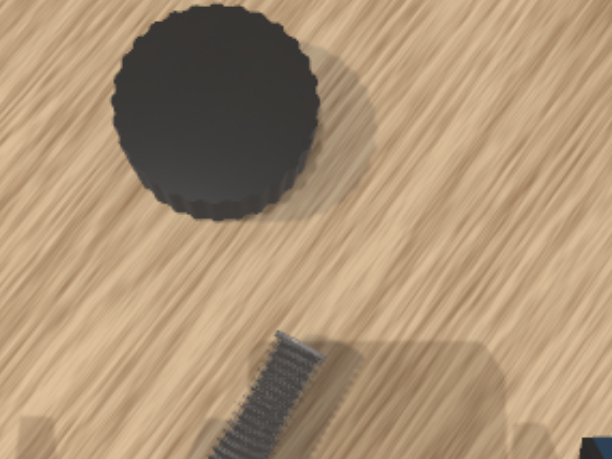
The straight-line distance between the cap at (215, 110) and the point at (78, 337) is 5.7cm.
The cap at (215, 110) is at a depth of 18.3cm.
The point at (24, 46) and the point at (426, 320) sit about 10.8cm from each other.
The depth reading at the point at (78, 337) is 19.5cm.
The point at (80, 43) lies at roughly 20.5cm from the camera.
